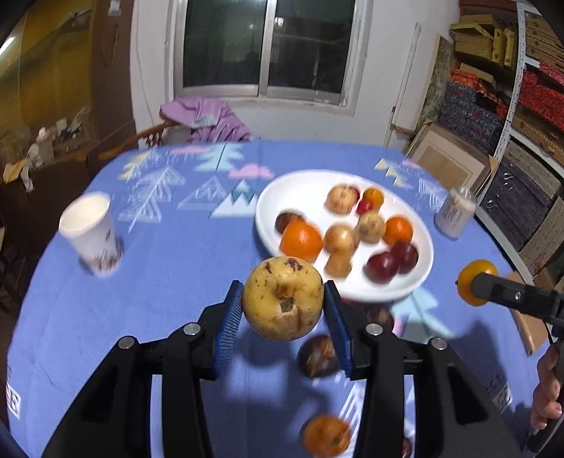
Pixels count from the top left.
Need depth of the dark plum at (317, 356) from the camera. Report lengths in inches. 6.6 inches.
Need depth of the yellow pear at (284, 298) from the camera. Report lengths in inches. 4.0 inches.
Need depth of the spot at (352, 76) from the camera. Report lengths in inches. 46.3 inches.
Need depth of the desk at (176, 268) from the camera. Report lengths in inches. 9.7 inches.
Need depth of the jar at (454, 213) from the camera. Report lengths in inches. 12.6 inches.
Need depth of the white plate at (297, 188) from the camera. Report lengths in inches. 14.3 inches.
